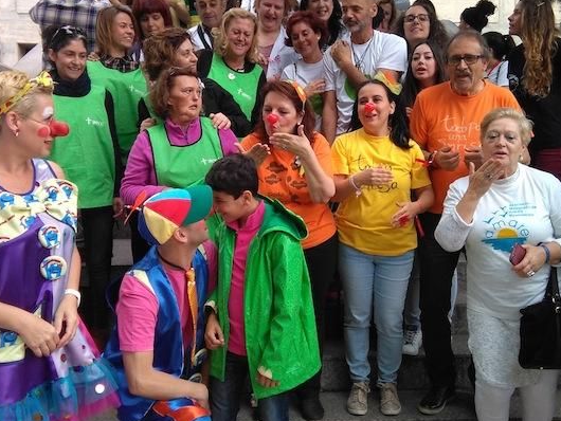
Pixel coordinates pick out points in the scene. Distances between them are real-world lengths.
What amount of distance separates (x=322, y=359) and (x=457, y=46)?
1.92 m

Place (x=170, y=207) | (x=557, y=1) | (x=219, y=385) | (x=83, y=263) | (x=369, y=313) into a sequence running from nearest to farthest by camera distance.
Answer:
(x=170, y=207), (x=219, y=385), (x=369, y=313), (x=83, y=263), (x=557, y=1)

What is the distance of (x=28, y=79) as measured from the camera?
2294mm

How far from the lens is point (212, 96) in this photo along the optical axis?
3819 millimetres

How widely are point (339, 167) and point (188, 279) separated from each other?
1.19 metres

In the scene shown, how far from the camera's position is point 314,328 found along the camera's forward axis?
2.81m

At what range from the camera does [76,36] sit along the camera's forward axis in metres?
3.61

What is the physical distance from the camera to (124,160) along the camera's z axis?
4095 millimetres

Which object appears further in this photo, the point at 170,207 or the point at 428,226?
the point at 428,226

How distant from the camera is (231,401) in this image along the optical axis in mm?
2905

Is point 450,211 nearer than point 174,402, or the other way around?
point 174,402

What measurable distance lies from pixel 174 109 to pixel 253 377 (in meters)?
1.43

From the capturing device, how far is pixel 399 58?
406 cm

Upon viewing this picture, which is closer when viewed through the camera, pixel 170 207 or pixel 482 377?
pixel 170 207

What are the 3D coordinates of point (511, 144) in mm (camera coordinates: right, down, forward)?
(1082, -309, 2827)

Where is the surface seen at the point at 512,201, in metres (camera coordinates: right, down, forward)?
(1.11, -0.04, 2.88)

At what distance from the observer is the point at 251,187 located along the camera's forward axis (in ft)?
8.70

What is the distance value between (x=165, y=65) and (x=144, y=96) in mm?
245

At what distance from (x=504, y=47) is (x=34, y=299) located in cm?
399

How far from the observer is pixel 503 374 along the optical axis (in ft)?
9.50

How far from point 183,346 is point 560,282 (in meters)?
1.78

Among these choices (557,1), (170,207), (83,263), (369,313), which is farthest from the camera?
(557,1)

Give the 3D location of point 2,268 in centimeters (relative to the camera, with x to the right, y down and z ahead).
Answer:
(-96, 20, 220)
